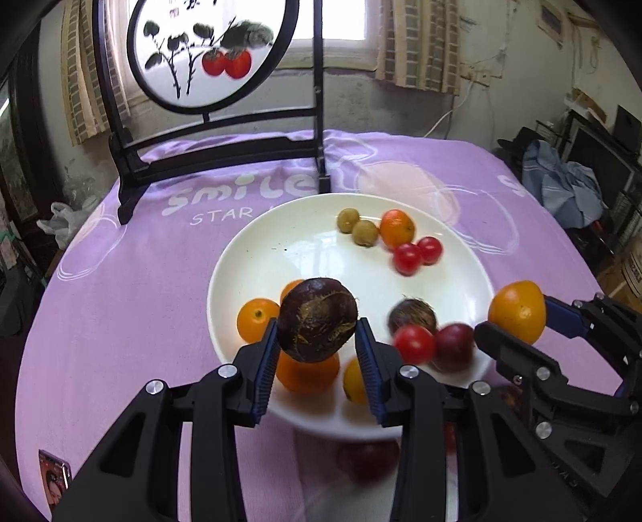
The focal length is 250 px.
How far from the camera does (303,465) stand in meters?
0.132

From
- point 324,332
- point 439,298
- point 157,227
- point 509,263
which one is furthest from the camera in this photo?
point 157,227

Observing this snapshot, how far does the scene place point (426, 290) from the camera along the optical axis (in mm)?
226

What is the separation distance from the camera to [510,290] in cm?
10.0

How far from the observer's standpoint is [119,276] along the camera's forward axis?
23.7 cm

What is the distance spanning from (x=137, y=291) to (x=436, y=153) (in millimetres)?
545

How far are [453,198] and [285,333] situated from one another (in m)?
0.335

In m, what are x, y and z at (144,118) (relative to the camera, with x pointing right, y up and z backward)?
(-0.737, 0.622, -0.721)

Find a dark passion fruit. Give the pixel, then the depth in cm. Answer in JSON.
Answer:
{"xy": [317, 320], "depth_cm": 9.8}

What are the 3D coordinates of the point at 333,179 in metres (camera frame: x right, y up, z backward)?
(0.025, 0.130, -0.364)

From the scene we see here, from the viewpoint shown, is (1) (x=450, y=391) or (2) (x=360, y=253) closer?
(1) (x=450, y=391)

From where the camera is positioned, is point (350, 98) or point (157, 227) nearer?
point (157, 227)

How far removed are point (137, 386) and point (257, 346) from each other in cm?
17.1

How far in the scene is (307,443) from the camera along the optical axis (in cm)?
14.2

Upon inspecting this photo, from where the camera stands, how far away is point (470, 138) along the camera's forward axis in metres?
0.912

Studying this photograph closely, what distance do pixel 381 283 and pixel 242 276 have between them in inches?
5.25

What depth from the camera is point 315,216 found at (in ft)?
0.917

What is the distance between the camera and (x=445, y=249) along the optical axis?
24.3cm
